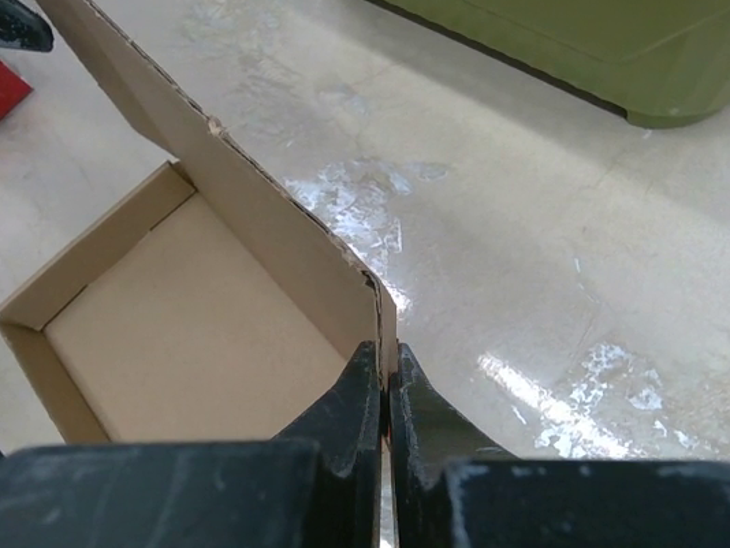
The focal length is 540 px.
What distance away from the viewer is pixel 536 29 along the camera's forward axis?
0.313 m

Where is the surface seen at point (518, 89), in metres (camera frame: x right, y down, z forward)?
(0.107, -0.129, 0.372)

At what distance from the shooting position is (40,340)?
330mm

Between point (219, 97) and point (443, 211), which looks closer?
point (443, 211)

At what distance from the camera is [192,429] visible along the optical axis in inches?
11.72

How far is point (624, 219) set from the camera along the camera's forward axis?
32.8 centimetres

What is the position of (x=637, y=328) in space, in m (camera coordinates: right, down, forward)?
(0.160, 0.032, 0.307)

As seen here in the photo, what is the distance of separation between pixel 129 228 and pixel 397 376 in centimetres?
26.9

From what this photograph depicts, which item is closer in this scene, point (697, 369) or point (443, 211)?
point (697, 369)

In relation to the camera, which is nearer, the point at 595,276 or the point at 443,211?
the point at 595,276

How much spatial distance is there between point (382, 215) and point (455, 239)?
5.3cm

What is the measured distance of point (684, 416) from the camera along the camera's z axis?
28.7 cm

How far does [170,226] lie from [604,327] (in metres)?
0.271

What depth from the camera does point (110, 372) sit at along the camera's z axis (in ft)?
1.045

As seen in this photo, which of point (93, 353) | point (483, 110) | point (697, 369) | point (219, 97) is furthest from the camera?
point (219, 97)

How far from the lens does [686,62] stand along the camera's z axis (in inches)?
10.50

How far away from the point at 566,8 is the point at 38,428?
0.423 meters

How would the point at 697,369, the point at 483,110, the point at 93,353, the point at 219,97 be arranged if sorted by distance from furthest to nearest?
the point at 219,97 > the point at 483,110 > the point at 93,353 > the point at 697,369

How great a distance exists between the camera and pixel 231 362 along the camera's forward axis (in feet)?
0.996

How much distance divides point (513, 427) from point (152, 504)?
0.301 meters

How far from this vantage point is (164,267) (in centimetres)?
33.2

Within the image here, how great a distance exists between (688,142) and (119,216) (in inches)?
13.92

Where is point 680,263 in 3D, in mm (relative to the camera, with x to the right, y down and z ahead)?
(189, -7, 312)
